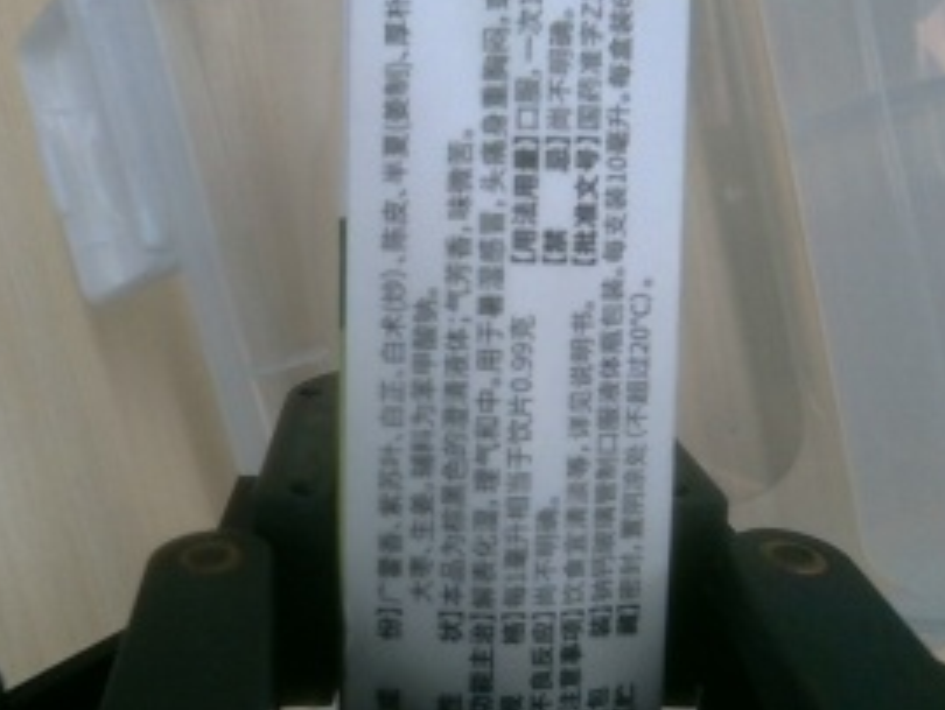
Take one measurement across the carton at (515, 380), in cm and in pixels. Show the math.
Physical span: about 3.0 cm
Endpoints: (345, 378), (674, 383)
Span in the image = sqrt((674 - 345)^2 + (383 - 378)^2) = 329 px
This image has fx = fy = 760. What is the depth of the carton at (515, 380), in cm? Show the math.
Distance from the camera = focal length * physical span / span in the image = 760 * 3.0 / 329 = 6.9 cm
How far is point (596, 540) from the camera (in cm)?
6.9
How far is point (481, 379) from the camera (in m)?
0.066
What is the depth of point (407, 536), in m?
0.068
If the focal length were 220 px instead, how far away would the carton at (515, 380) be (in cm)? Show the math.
Distance from the camera = focal length * physical span / span in the image = 220 * 3.0 / 329 = 2.0 cm
